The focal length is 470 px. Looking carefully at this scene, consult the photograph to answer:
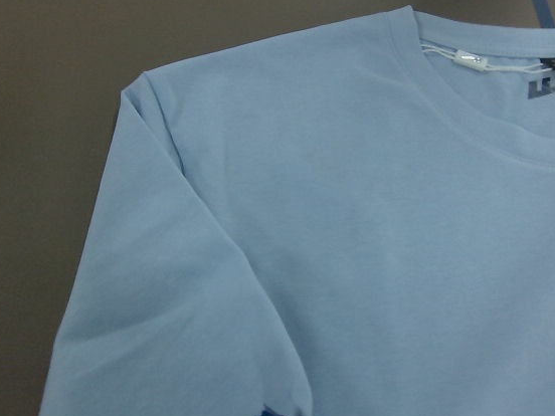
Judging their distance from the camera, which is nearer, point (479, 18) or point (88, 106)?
point (88, 106)

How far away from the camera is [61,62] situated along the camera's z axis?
25.9cm

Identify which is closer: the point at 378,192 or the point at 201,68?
the point at 378,192

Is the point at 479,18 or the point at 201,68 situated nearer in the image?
the point at 201,68

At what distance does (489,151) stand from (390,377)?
130mm

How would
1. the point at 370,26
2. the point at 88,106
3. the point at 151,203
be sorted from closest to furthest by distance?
the point at 151,203 → the point at 88,106 → the point at 370,26

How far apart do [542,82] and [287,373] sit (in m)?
0.220

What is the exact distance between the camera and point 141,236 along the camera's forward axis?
21.5 cm

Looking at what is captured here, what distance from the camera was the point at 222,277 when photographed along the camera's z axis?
208mm

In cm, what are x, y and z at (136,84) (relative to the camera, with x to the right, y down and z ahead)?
(-7.6, -6.7, 25.1)

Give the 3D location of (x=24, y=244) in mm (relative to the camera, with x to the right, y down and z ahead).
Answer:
(-116, 17, 214)

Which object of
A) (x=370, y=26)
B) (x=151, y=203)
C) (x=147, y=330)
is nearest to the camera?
(x=147, y=330)

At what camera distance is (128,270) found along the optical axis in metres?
0.207

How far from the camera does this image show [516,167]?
0.245 meters

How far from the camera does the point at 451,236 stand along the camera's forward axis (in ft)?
0.740

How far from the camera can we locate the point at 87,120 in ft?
0.804

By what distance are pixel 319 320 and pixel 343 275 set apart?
0.077 ft

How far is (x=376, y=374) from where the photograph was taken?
19.7cm

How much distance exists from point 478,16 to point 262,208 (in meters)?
0.189

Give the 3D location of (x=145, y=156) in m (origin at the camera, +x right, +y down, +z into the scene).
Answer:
(-0.066, -0.026, 0.234)

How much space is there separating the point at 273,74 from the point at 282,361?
0.153 metres

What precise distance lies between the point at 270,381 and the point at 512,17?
10.31 inches

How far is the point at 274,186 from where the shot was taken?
232 millimetres
